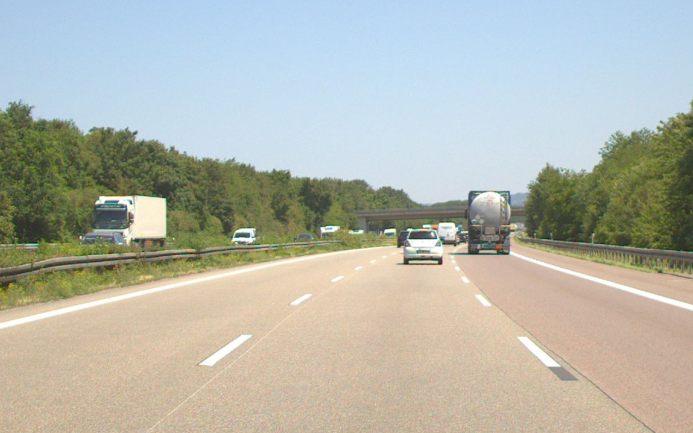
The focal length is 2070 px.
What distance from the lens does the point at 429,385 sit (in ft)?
65.6

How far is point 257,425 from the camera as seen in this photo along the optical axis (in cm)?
1587

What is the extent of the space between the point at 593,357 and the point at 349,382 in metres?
5.09

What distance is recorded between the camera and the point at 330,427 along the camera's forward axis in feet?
51.6

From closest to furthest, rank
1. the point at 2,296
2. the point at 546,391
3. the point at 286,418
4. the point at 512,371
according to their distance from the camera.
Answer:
the point at 286,418 → the point at 546,391 → the point at 512,371 → the point at 2,296

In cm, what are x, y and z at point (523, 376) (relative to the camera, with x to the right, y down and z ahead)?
(183, 165, 2138)

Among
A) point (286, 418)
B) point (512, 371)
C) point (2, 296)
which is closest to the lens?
point (286, 418)

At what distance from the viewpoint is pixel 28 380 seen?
20.2 m

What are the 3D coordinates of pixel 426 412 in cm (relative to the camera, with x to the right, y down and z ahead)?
(66, 162, 1706)

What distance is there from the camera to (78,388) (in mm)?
19256

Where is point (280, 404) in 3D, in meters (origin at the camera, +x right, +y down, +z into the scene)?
(-0.56, 1.60, 17.67)

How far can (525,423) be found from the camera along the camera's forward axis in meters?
16.0

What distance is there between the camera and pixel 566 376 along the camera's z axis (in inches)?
839

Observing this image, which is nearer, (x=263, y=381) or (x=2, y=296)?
(x=263, y=381)

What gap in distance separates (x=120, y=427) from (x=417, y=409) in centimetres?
296

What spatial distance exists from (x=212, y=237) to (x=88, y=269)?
2776cm

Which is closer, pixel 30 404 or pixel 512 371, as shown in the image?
pixel 30 404

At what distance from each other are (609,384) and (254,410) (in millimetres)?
4451

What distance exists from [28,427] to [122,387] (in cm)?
364

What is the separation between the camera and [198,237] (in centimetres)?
7946

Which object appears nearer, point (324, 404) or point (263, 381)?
point (324, 404)

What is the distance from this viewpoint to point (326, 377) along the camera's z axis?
2079 cm

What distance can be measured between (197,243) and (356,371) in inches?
2238
